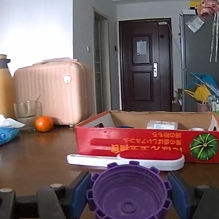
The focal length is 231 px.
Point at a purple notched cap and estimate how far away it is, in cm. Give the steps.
Position in the image: (129, 200)
Edges: (91, 186), (167, 212)
Size in pixels = √((167 - 91)² + (212 - 186)²) = 80 px
Actual size ≈ 4.3 cm
Distance from the camera = focal length × actual size / size in pixels = 231 × 4.3 / 80 = 12.4 cm
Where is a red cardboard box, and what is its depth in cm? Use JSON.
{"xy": [150, 144], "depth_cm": 47.1}
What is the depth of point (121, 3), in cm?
466.8
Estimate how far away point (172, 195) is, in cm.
11.9
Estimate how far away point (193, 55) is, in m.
3.065
